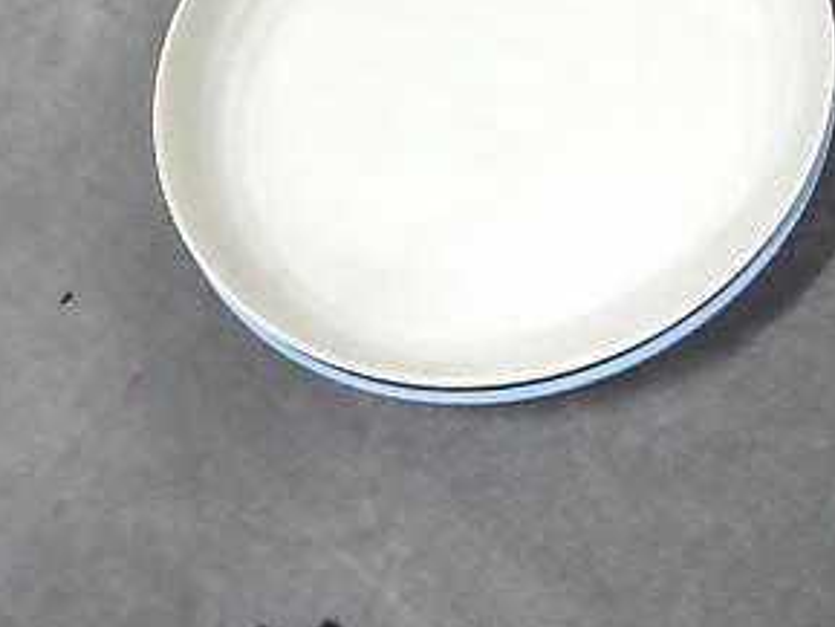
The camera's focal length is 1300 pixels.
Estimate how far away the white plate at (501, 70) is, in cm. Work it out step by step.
Physical size ≈ 20.4 cm
Edges: (157, 89), (833, 89)
Size in pixels = 833 − 157 = 676 px
Distance from the camera = focal length × physical size ÷ size in pixels = 1300 × 20.4 ÷ 676 = 39.2 cm
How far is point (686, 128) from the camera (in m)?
0.391
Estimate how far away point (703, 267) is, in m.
0.366
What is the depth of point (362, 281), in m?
0.401
